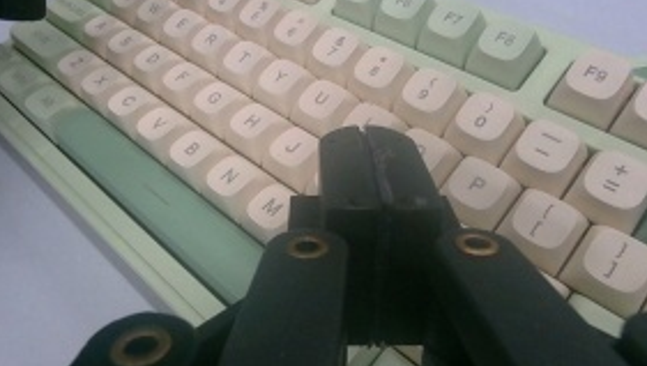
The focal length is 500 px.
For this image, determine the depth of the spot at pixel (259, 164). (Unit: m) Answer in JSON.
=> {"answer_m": 0.161}
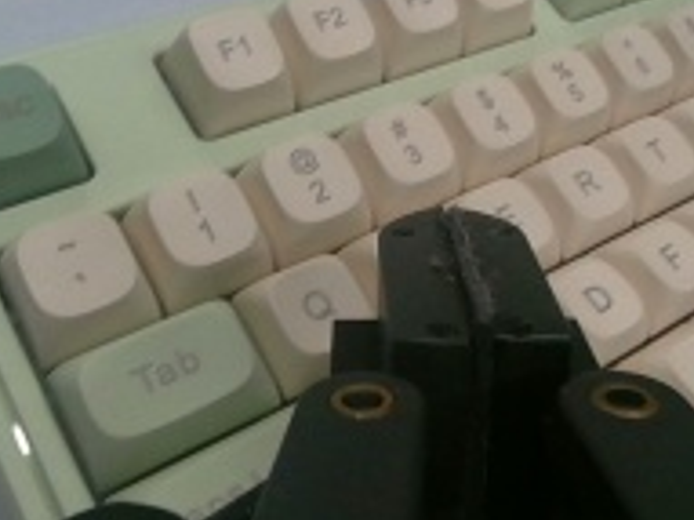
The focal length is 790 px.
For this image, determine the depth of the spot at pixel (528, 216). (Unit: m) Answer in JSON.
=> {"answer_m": 0.133}
